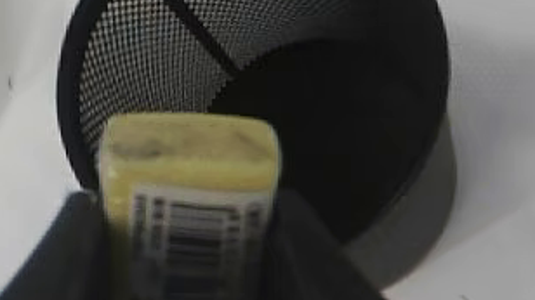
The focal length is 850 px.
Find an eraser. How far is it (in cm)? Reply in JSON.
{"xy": [190, 236], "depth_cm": 10.4}
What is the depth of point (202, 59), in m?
0.25
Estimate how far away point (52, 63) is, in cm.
30.9
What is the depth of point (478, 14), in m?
0.27
